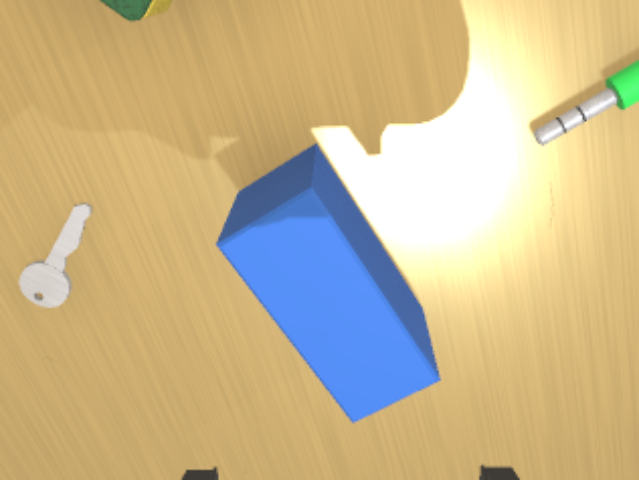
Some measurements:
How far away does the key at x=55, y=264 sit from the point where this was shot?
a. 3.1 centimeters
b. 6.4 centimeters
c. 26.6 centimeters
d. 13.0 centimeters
c
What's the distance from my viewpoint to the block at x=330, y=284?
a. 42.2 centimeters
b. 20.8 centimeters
b
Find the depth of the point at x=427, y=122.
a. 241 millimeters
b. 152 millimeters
a
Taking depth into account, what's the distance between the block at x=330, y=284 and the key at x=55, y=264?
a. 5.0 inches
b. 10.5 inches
a
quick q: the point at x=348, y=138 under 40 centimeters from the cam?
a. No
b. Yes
b
